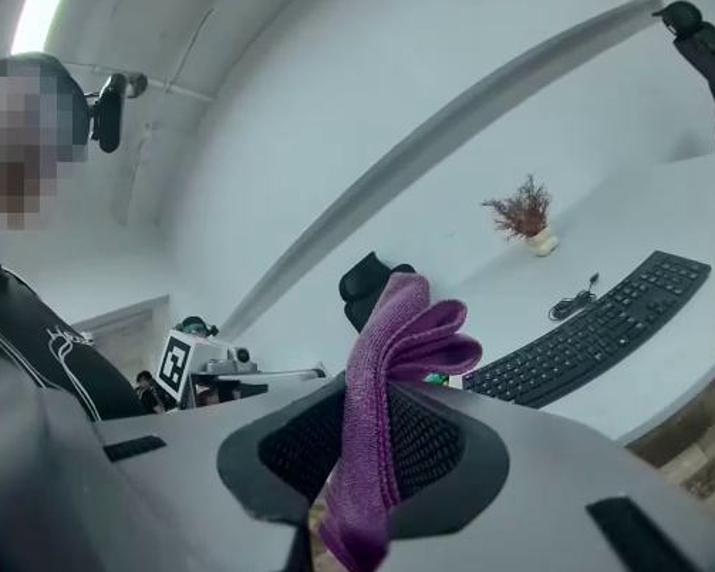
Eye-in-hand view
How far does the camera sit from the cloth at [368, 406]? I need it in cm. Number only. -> 9.3
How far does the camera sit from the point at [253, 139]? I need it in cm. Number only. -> 121.3
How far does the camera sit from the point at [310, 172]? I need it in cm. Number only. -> 111.2
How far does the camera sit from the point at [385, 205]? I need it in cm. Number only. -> 113.3
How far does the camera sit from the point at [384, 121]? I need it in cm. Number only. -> 88.2
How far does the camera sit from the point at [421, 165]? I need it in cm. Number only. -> 100.0
